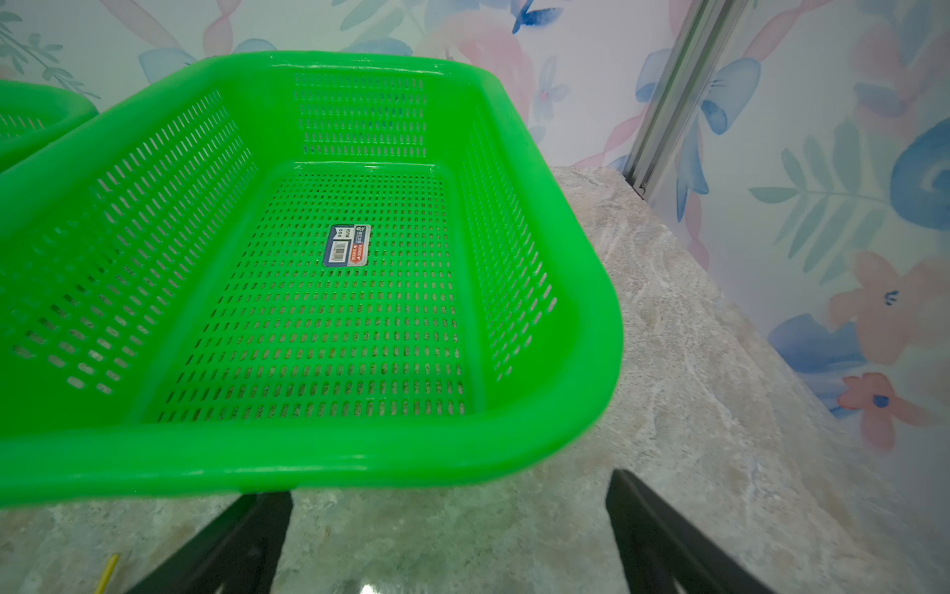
How wide should I open the fingers to get around the small printed label @ [348, 240]?
(A) 61 millimeters
(B) 36 millimeters
Answer: (B)
